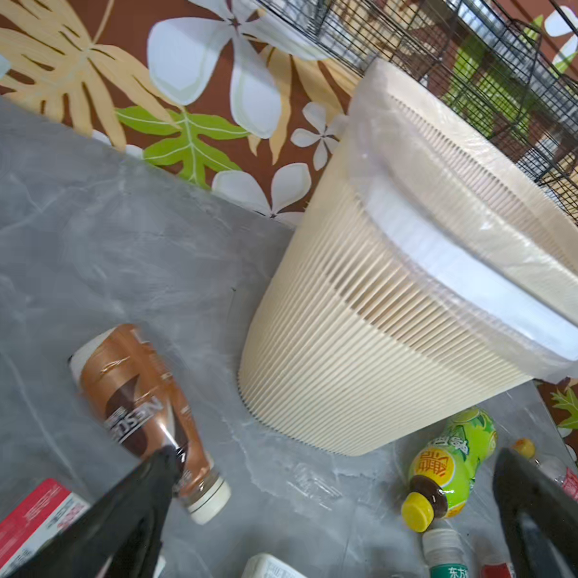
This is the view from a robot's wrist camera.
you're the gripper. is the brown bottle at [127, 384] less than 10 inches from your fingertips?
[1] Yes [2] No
1
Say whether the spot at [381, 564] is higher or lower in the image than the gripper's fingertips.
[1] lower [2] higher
1
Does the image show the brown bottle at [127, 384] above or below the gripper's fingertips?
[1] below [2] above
2
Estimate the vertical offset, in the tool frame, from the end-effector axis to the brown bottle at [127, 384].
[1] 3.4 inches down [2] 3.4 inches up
1
